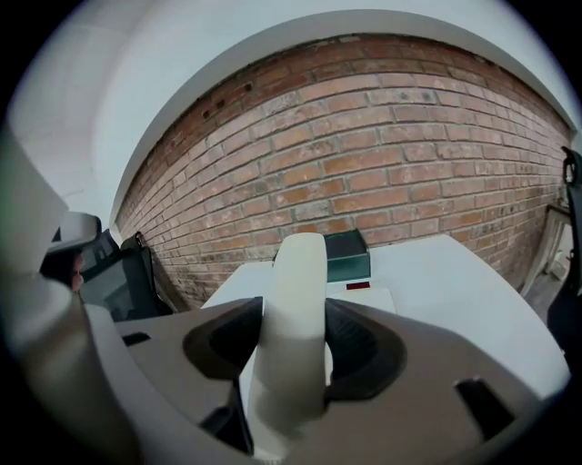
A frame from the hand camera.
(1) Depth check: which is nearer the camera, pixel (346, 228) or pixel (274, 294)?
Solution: pixel (274, 294)
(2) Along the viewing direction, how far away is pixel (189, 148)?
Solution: 0.449 metres
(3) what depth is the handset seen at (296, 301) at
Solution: 0.086 metres
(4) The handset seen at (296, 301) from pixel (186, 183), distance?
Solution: 0.699 metres
